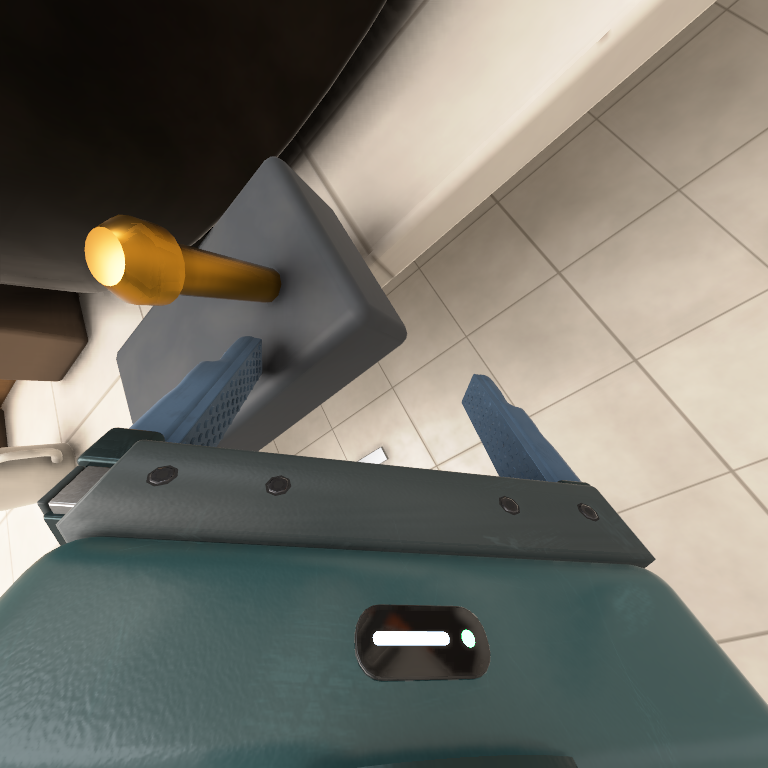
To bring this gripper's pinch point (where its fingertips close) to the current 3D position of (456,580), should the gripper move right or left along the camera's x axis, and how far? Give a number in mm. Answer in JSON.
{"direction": "right", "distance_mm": 19}

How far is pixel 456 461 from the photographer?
0.90m

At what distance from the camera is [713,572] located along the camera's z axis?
2.087ft

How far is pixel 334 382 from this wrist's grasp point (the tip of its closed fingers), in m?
0.03

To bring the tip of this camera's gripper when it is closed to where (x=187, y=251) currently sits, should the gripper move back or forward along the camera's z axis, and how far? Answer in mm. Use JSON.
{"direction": "back", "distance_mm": 54}

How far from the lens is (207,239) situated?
176mm

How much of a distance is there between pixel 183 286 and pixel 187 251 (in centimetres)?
1.2

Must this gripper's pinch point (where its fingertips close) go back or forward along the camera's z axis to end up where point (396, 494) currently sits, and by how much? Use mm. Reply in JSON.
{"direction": "back", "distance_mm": 92}

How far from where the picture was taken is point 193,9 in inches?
5.99

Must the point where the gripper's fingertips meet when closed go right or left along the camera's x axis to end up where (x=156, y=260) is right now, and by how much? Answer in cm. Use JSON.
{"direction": "left", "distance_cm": 6.0}

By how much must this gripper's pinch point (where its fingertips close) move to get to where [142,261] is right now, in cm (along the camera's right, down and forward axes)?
(-6.3, -3.0, -7.0)

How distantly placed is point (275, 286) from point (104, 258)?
6.7 centimetres

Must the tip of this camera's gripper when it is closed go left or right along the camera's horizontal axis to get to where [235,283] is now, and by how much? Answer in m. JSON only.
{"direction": "left", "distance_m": 0.055}

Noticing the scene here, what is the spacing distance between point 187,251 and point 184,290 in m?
0.01

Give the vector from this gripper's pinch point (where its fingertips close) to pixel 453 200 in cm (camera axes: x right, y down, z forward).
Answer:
(6.0, -13.4, 6.5)

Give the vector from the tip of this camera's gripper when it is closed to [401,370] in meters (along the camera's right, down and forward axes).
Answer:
(0.068, -0.041, 0.841)

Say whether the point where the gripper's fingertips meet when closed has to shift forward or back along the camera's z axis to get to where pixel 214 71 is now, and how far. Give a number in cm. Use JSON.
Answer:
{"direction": "forward", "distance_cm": 2.5}

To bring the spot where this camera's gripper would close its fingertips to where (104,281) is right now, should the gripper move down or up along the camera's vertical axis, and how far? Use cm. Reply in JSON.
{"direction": "up", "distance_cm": 2.4}

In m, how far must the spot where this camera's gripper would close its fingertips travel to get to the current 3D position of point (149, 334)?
0.17

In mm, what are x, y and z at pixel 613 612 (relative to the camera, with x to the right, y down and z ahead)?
(39, 39, 48)
